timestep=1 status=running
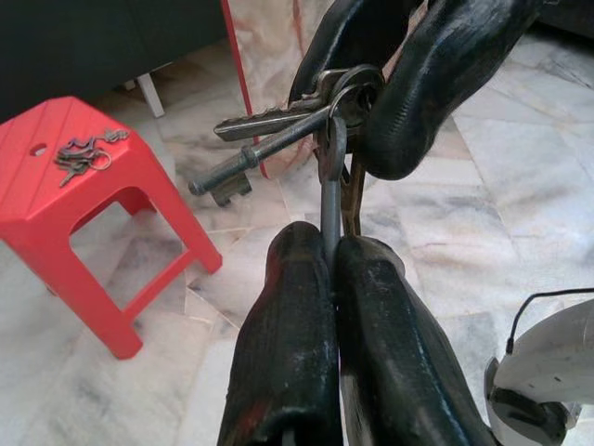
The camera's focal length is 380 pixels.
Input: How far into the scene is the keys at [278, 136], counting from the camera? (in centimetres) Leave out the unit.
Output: 10.0
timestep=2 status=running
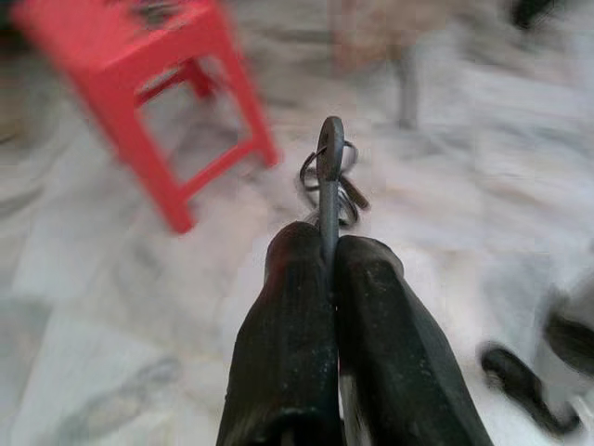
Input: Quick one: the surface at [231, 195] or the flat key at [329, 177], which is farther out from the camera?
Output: surface at [231, 195]
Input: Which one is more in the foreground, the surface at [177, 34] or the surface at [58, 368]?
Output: surface at [177, 34]
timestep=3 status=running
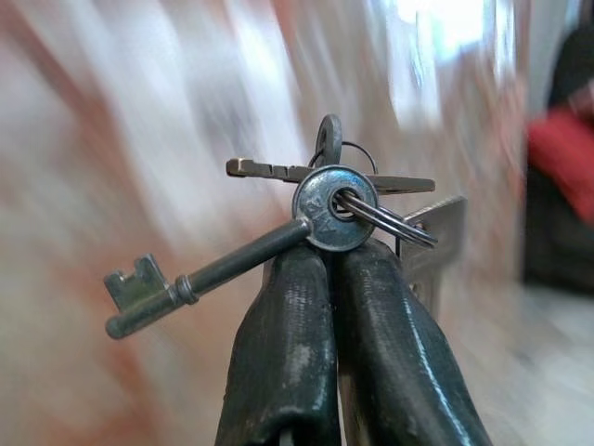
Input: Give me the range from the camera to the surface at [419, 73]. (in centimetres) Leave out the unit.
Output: 32.7
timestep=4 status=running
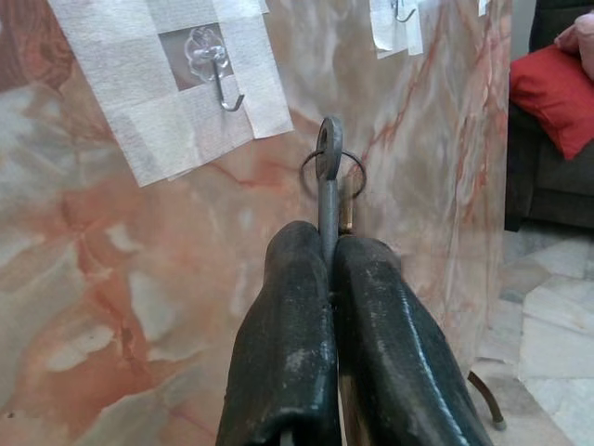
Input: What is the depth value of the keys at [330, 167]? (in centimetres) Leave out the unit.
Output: 9.8
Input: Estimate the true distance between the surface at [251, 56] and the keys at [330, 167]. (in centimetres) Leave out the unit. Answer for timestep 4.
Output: 11.9
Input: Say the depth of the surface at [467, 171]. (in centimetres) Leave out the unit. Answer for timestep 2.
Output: 95.2
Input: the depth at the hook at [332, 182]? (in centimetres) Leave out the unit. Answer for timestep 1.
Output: 9.6
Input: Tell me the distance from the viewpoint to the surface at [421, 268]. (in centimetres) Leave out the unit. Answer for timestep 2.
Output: 85.5
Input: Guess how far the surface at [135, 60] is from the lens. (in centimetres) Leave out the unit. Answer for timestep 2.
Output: 57.8
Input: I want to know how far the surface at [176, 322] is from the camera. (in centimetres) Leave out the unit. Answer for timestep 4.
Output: 17.8
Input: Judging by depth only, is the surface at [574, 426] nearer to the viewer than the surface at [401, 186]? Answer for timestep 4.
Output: no
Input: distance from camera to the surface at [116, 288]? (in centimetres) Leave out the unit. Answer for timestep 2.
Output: 87.6
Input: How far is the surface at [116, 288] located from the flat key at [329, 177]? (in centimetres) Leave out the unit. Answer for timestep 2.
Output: 90.9
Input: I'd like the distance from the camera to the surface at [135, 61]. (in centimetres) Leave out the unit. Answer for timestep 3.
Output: 14.8
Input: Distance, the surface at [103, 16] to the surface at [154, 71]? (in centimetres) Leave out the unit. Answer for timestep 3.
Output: 2.5
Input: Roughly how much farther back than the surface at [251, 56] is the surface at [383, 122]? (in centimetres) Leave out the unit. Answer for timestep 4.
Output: 11.8
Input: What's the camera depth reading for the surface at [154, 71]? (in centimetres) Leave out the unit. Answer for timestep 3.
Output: 15.4
